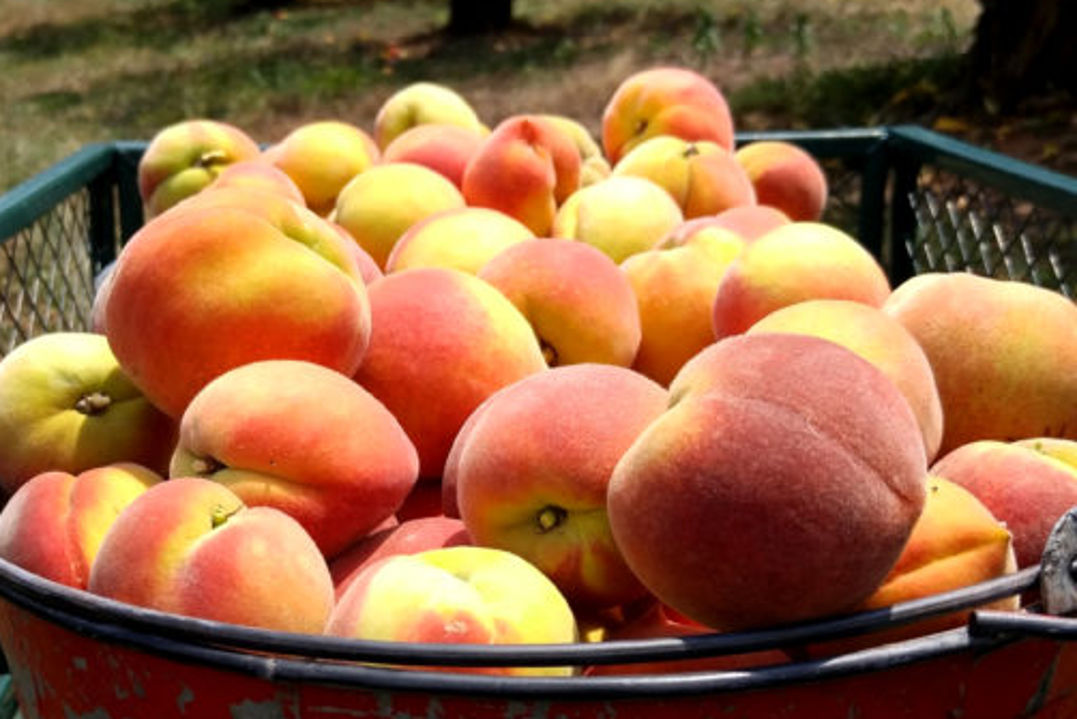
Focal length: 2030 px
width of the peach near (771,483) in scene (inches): 2.9
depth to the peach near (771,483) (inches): 19.7
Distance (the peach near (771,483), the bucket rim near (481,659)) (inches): 3.4
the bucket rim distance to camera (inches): 18.6
